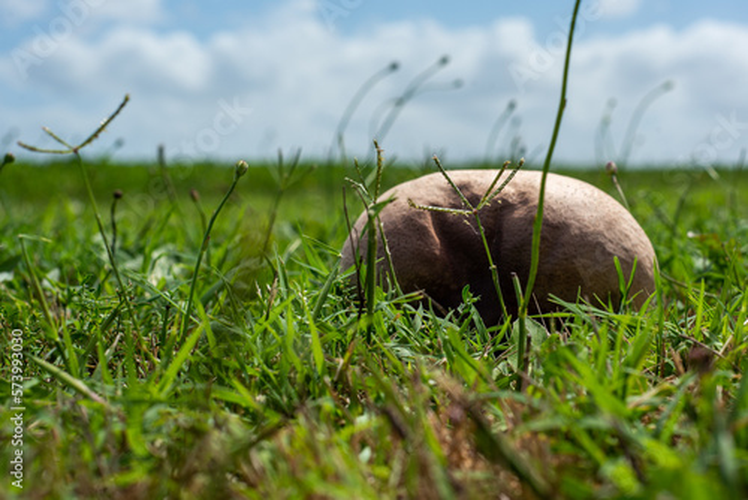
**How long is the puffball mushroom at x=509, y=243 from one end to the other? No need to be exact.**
Somewhere around 0.14 meters.

